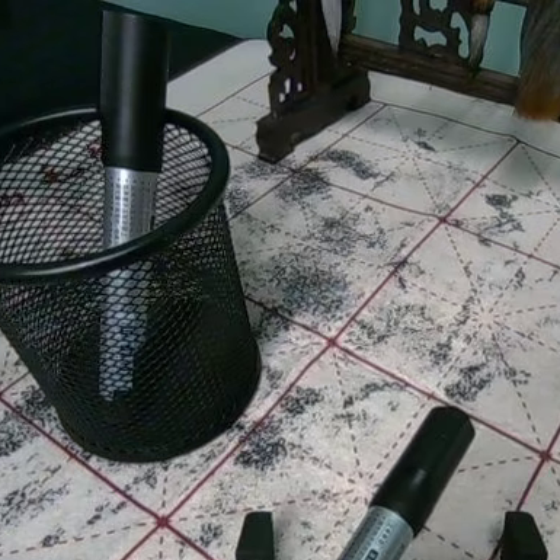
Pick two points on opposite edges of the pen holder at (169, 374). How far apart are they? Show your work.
Real size ≈ 12.7 cm
Edges: (16, 126), (242, 411)
Size in the image = √((242 − 16)² + (411 − 126)²) = 364 px
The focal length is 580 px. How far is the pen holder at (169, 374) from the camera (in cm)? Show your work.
Depth = focal length × real size / size in the image = 580 × 12.7 / 364 = 20.2 cm
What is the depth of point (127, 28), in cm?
16.9
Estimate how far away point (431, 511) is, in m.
0.193
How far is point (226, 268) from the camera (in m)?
0.192
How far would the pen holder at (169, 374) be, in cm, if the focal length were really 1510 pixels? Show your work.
Depth = focal length × real size / size in the image = 1510 × 12.7 / 364 = 52.7 cm
